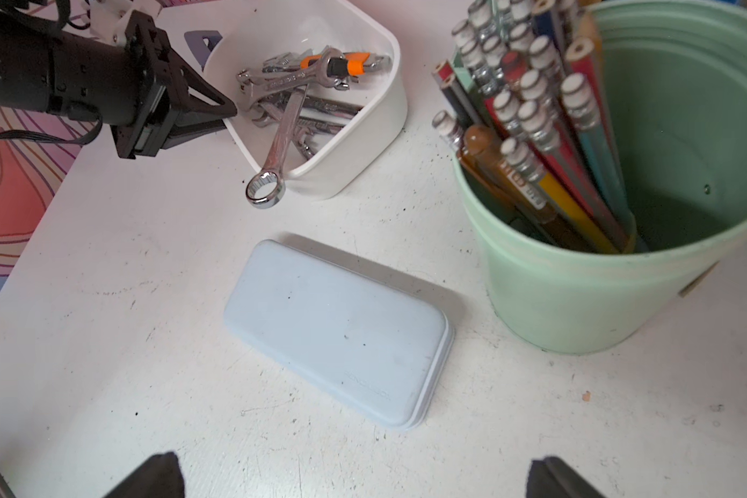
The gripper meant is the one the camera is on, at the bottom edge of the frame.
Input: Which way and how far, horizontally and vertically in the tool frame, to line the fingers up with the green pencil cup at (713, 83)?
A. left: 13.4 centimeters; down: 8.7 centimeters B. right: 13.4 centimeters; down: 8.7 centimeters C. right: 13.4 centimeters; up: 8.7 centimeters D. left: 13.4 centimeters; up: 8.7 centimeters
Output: C
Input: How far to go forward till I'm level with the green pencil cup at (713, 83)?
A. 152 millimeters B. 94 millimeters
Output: B
